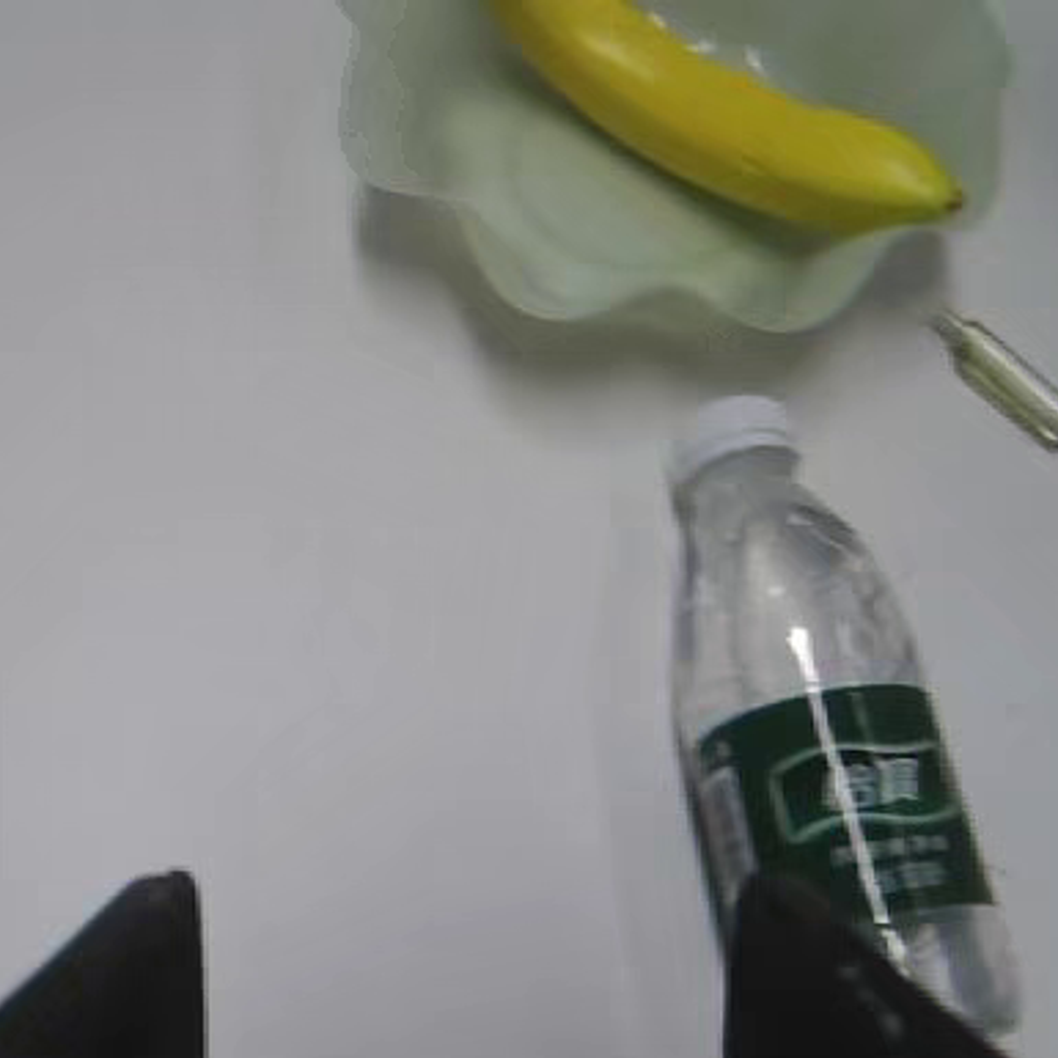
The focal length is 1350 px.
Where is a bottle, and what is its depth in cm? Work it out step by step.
Pixel: (814, 754)
Endpoints: (688, 772), (923, 695)
Span in pixels = sqrt((923 - 688)^2 + (772 - 695)^2) = 247 px
Real span ≈ 5.8 cm
Depth = focal length * real span / span in pixels = 1350 * 5.8 / 247 = 31.7 cm
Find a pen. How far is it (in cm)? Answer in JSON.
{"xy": [987, 364], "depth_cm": 42.3}
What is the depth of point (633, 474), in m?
0.40
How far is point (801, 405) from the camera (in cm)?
41.9
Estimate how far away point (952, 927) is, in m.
0.29
